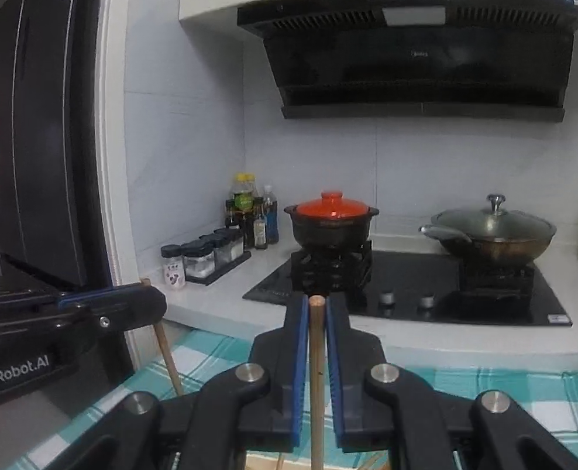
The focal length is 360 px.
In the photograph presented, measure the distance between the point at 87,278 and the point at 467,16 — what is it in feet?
3.812

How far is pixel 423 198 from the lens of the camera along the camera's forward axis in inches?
42.34

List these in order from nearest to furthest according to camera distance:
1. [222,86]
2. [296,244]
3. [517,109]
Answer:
[517,109] < [222,86] < [296,244]

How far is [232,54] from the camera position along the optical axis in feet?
3.650

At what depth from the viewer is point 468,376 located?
55.1 centimetres

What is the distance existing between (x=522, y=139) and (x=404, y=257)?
52.3cm

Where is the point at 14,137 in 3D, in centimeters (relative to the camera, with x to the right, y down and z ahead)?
(-93.7, -30.1, 91.9)

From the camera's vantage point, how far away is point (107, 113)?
0.683 metres

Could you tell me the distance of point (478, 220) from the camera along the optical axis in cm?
73.2

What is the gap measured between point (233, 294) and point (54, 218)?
561mm

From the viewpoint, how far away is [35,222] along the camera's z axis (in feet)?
3.070

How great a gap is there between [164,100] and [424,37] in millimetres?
695

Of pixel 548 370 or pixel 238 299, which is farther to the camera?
pixel 238 299

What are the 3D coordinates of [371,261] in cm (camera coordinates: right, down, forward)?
(23.1, 7.8, 99.8)

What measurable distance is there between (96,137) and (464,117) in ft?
3.304

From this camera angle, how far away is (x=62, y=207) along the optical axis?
0.833 meters

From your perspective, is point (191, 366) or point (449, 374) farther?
point (191, 366)

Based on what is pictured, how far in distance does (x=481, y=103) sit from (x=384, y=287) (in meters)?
0.577

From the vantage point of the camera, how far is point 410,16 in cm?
70.7

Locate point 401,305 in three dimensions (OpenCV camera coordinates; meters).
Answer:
(0.242, 0.157, 0.745)

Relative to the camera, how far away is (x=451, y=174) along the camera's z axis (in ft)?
3.336

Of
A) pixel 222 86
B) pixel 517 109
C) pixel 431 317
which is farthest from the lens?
pixel 222 86

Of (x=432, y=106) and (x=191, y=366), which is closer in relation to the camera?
(x=191, y=366)
